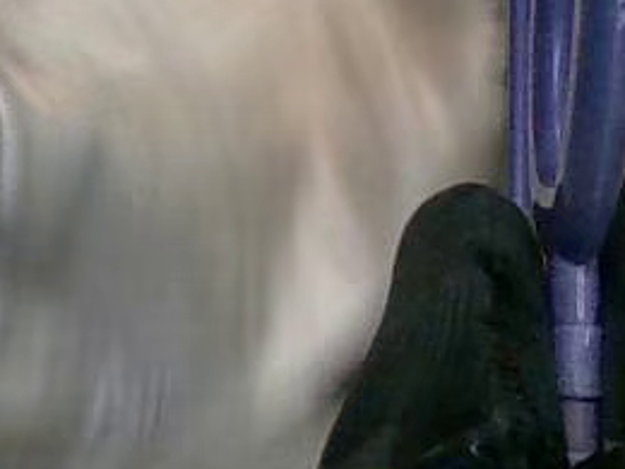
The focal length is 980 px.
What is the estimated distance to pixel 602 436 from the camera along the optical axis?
0.222ft

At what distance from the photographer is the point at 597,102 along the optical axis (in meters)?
0.074

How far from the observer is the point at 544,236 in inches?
3.17

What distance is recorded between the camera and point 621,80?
7.3 centimetres

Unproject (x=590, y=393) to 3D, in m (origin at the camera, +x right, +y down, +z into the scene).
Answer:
(0.021, 0.012, 0.073)

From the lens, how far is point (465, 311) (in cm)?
6.7

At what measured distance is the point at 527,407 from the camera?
0.202ft

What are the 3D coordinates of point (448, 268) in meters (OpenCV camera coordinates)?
(0.010, 0.002, 0.072)

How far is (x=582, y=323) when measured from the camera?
76 millimetres

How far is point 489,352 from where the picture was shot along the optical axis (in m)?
0.064

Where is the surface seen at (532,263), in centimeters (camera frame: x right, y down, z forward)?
(1.7, 0.2, 7.5)

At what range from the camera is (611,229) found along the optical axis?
0.255ft
